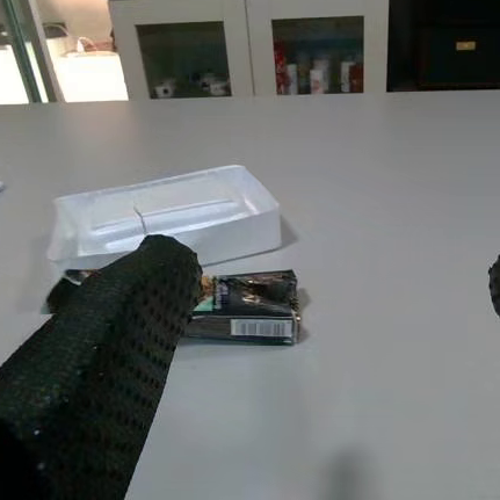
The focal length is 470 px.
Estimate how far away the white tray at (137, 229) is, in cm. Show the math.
Actual size ≈ 14.5 cm
Edges: (49, 246), (277, 204)
Apparent size = sqrt((277 - 49)^2 + (246 - 204)^2) = 232 px
Depth = focal length * actual size / apparent size = 470 * 14.5 / 232 = 29.4 cm
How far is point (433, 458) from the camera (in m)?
0.171
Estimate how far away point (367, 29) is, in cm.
106.8
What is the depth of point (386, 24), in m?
1.068
